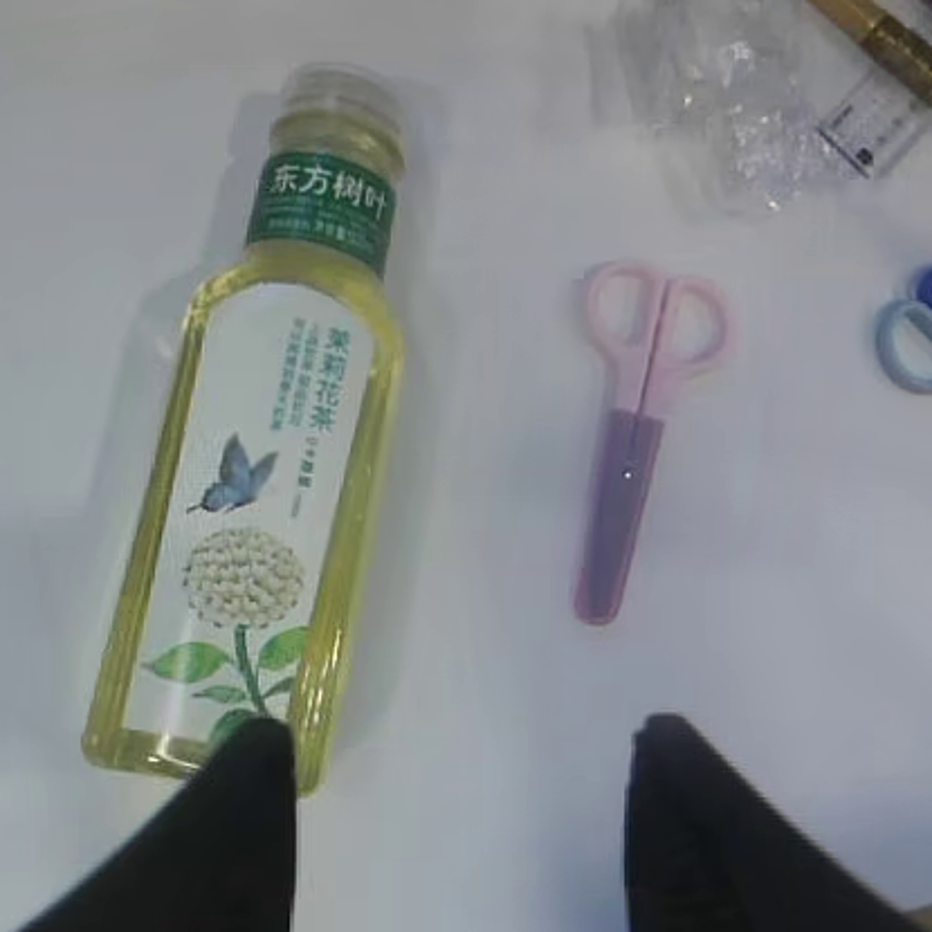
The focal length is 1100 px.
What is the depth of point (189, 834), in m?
0.091
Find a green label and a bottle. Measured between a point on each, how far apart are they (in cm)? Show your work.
Green label: at (324, 200), depth ≈ 30.5 cm
Bottle: at (241, 600), depth ≈ 26.7 cm
Offset across the image ≈ 10.8 cm
Depth offset = 30.5 - 26.7 = 3.8 cm
Distance = sqrt(offset across the image^2 + depth offset^2) = sqrt(10.8^2 + 3.8^2) = 11.4 cm
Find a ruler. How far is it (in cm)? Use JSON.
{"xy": [879, 122], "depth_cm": 39.8}
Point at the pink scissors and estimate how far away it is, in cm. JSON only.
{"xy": [650, 364], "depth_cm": 36.5}
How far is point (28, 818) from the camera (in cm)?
30.6
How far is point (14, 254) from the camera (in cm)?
33.8
